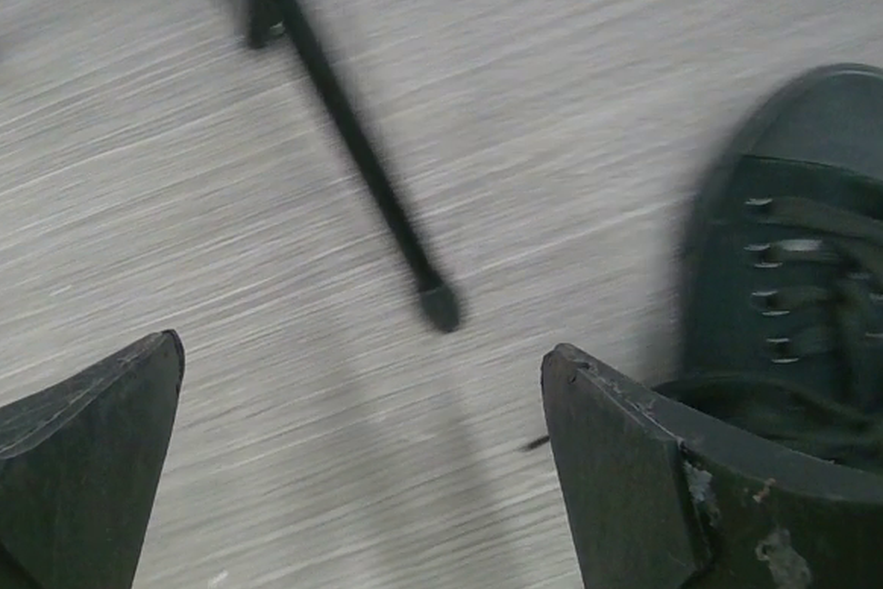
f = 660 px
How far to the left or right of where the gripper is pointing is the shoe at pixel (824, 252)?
right 0.148 meters
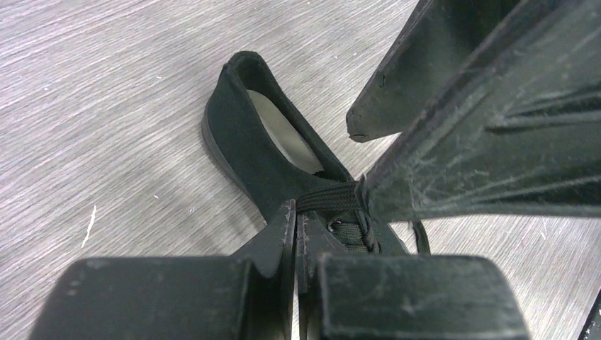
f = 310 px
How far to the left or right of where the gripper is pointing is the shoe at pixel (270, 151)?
left 0.014 meters
